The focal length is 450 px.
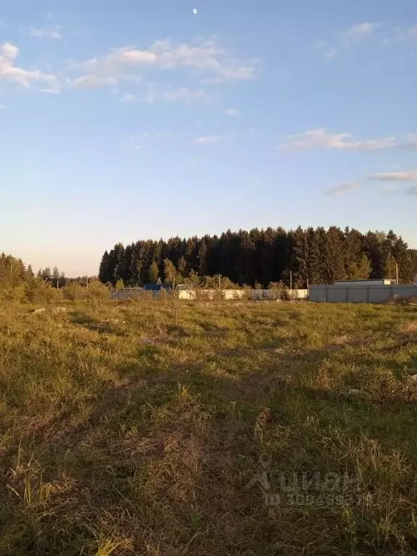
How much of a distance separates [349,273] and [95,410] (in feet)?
223

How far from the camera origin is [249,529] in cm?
310

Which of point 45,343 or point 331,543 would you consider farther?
point 45,343

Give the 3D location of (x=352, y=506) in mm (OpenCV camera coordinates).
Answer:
(1043, 1649, 3217)

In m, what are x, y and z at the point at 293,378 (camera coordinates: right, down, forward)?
(1.27, 1.50, 6.66)

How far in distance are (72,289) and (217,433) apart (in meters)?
22.4

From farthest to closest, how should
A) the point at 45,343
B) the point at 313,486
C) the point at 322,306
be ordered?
the point at 322,306 → the point at 45,343 → the point at 313,486

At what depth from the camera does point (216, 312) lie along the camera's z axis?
1788cm

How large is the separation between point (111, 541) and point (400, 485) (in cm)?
221

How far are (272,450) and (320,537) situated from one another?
118 centimetres

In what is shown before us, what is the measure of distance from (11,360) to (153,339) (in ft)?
12.9

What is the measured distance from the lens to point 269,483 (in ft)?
11.8

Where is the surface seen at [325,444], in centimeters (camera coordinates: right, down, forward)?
(107, 153, 408)

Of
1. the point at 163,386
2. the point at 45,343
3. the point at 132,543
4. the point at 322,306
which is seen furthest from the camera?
the point at 322,306

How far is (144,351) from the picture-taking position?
874 cm

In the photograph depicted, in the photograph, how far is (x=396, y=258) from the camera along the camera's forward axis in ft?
240

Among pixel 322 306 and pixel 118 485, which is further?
pixel 322 306

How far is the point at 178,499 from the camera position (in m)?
3.40

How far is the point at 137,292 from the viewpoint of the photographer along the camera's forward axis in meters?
27.0

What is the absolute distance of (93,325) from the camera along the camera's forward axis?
1230cm

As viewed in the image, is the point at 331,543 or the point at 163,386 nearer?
the point at 331,543

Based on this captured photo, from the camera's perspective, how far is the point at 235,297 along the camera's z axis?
32.8m

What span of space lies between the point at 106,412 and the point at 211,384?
70.6 inches
